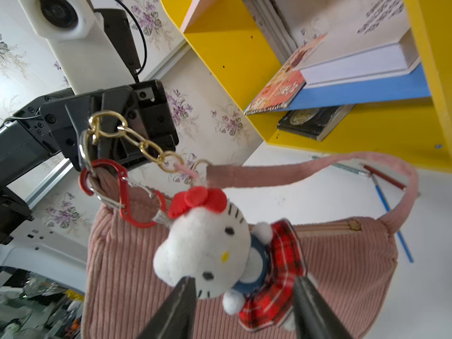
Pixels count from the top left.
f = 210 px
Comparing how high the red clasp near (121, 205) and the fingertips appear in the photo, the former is higher.
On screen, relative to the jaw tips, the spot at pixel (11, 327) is lower.
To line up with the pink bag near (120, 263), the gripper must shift left.
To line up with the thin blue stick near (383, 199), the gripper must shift right.
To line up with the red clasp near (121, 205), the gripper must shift left.
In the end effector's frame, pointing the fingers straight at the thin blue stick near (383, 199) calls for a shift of 9.0 in right and 4.4 in down.
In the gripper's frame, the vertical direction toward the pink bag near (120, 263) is down.
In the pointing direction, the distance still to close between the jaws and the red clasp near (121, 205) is 1.7 in.
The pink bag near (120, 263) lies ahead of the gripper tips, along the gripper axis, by 1.2 in.
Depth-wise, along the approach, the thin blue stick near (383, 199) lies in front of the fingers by 8.8 in.
